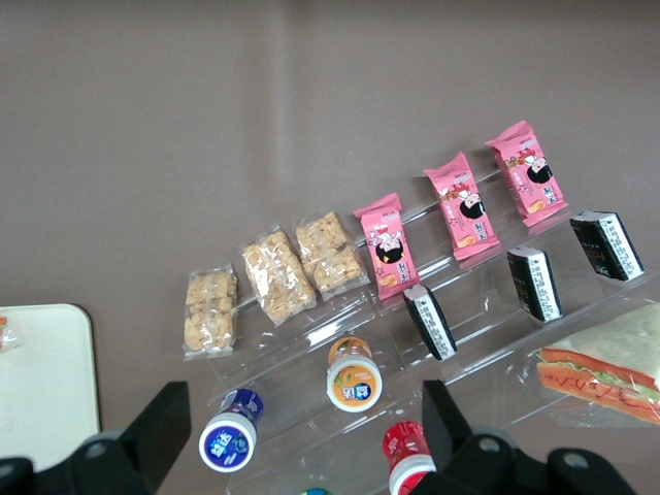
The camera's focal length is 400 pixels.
how far away is the surface at 122,58 from the surface at 493,245
A rough figure will do. -> 56 centimeters
distance from camera to the surface at 29,238? A rough figure will do. -> 56 centimeters
Say the depth of the surface at 122,58. A rough figure will do. -> 54 centimeters
Less than 70 centimeters from the camera: is that where the surface at 493,245 is? -> Yes
